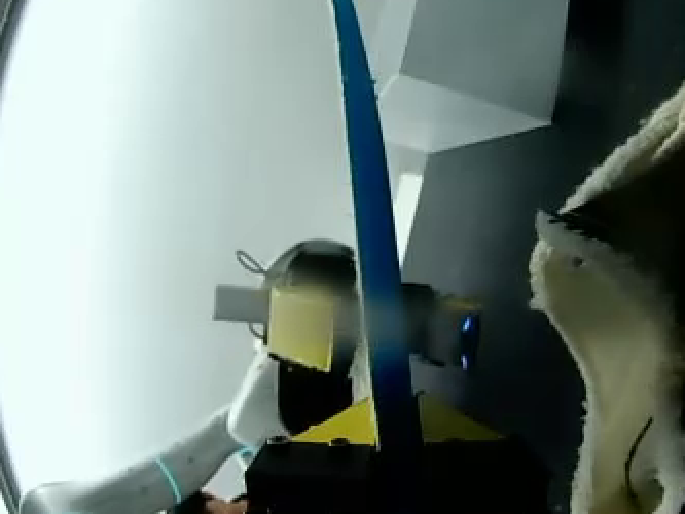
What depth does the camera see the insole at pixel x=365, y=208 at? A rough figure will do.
10 centimetres
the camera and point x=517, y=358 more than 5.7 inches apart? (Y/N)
Y
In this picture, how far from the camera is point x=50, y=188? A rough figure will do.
153 centimetres
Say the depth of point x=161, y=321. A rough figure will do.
167 centimetres
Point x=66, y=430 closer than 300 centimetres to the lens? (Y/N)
Y
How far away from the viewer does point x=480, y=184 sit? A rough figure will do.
47 centimetres
